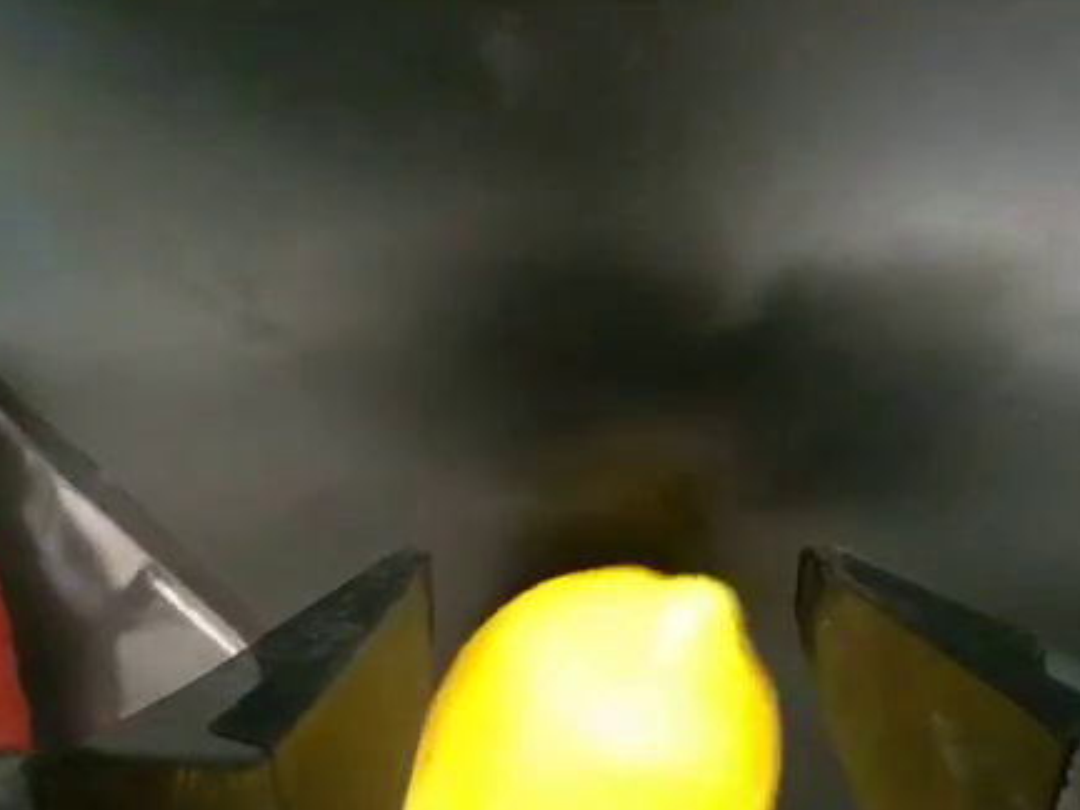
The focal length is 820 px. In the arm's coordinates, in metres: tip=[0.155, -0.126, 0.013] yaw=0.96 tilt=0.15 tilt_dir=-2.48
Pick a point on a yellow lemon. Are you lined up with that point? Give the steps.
Yellow lemon: at (596, 778)
Going straight down, the gripper lands at: (639, 506)
Error right in the picture ~ -0.003 m
Error up in the picture ~ -0.018 m
Picture right, in the arm's axes = (cos(yaw), sin(yaw)) = (cos(0.96), sin(0.96)) = (0.574, 0.819)
Picture up, in the arm's axes = (-sin(yaw), cos(yaw)) = (-0.819, 0.574)
Move = error right * picture right + error up * picture up = -0.003 * (0.574, 0.819) + (-0.018) * (-0.819, 0.574) = (0.013, -0.013) m
Goal = tip + move = (0.155, -0.126) + (0.013, -0.013) = (0.168, -0.139) m
Length of the move = sqrt(0.013**2 + (-0.013)**2) = 0.018 m
Lined up (within 0.02 m)? 0.018 < 0.02, so yes
